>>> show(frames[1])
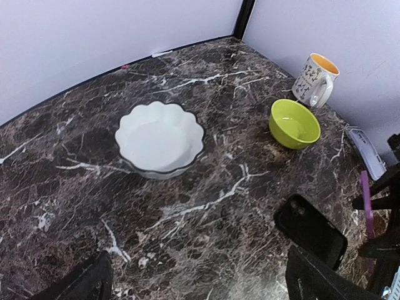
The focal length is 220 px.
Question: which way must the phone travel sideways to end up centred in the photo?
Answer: left

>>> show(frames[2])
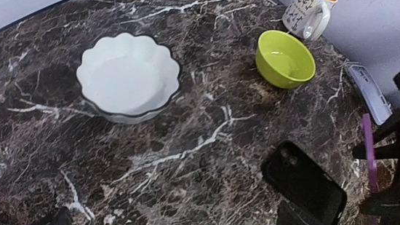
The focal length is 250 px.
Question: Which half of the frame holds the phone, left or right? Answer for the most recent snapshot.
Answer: right

